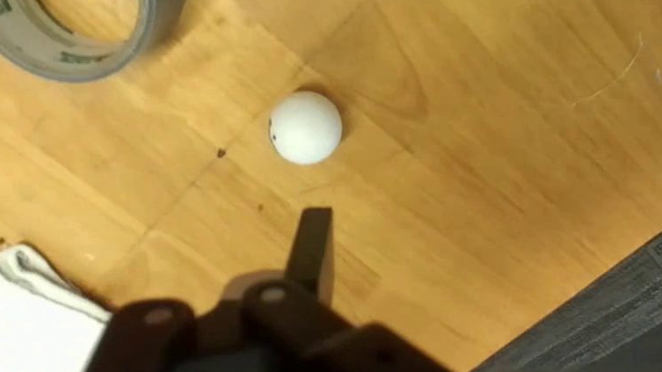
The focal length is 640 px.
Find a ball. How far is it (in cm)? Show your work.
Location: (307, 126)
Endpoints: (305, 91), (305, 164)
Span in the image = 164 − 91 = 73 px
Real span ≈ 3.9 cm
Distance = focal length × real span / span in the image = 640 × 3.9 / 73 = 34.2 cm
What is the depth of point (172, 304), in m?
0.109
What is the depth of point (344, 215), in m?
0.400
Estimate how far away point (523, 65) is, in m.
0.355
